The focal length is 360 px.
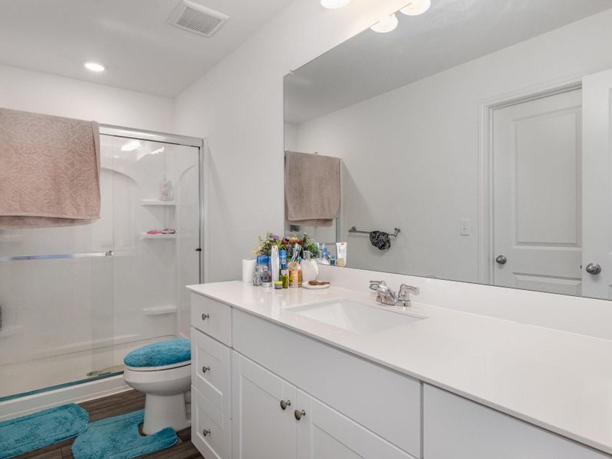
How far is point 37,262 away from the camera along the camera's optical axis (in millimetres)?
2558

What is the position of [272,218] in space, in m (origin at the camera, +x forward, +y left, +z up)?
(2.22, 0.20, 0.07)

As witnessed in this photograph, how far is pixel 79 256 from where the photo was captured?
264 cm

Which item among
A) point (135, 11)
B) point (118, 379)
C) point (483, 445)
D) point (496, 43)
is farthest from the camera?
point (118, 379)

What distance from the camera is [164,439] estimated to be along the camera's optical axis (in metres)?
1.99

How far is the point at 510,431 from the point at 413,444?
0.24m

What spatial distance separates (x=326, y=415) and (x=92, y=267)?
2.31 meters

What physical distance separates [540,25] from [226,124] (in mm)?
2124

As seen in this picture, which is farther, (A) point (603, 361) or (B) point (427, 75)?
(B) point (427, 75)

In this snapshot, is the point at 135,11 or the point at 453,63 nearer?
the point at 453,63

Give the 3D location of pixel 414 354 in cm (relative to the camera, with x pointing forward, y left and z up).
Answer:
(88, -27, -31)

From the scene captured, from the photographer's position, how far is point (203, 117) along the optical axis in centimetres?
311

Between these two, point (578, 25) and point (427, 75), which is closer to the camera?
point (578, 25)

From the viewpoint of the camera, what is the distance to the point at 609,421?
56cm

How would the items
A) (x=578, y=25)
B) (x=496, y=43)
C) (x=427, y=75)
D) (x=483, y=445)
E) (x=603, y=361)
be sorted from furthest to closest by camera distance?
(x=427, y=75) → (x=496, y=43) → (x=578, y=25) → (x=603, y=361) → (x=483, y=445)

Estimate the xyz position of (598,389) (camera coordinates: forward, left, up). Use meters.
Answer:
(0.68, -0.56, -0.31)

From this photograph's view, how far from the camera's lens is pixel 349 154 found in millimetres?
1733

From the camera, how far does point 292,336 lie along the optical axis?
116 cm

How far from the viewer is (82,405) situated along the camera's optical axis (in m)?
2.49

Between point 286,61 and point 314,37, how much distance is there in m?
0.26

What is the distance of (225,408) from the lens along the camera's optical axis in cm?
157

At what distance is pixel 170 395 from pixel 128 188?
1504 mm

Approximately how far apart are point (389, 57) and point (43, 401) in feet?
9.62
